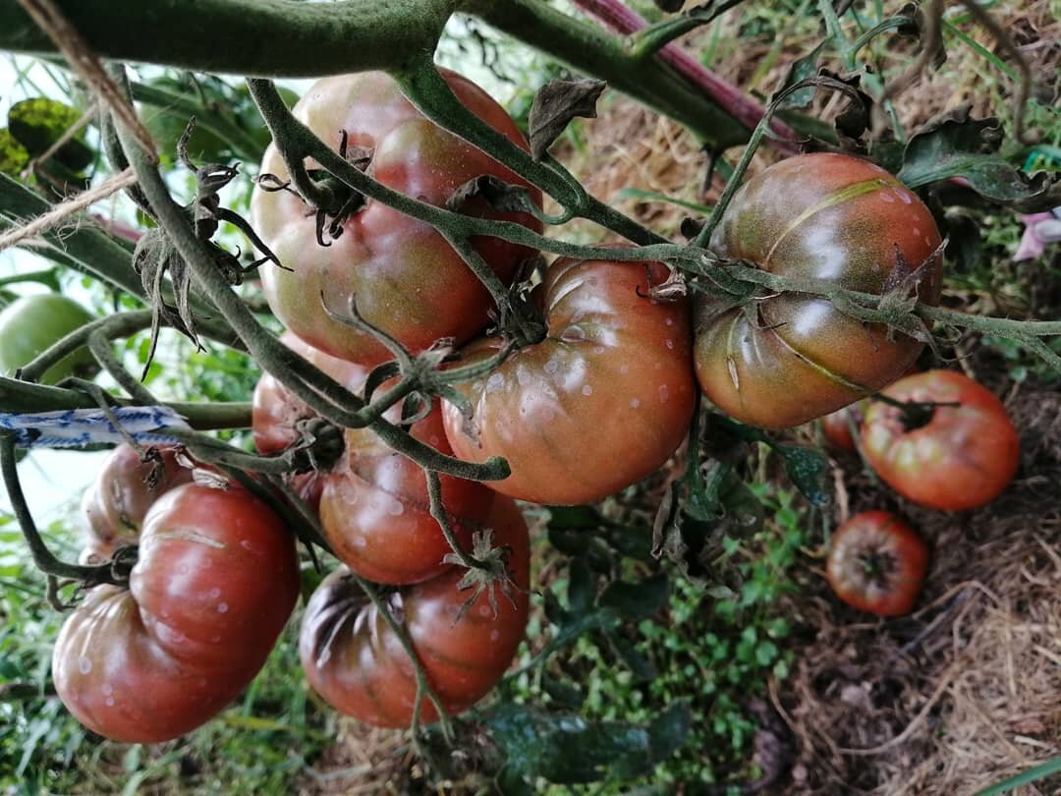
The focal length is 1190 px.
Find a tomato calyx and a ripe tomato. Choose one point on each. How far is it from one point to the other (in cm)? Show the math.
Tomato calyx: pixel (325, 190), depth ≈ 35.9 cm
Ripe tomato: pixel (381, 234), depth ≈ 36.8 cm
Offset in the image plane ≈ 2.0 cm
Depth offset = 36.8 − 35.9 = 0.9 cm
Total distance = √(offset in the image plane² + depth offset²) = √(2.0² + 0.9²) = 2.2 cm
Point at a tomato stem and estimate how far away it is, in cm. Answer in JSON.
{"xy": [914, 410], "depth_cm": 55.6}
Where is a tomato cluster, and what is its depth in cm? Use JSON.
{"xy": [513, 415], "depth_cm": 36.6}
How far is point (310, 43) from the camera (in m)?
0.286
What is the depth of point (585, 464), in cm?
36.7
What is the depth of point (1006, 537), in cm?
56.2
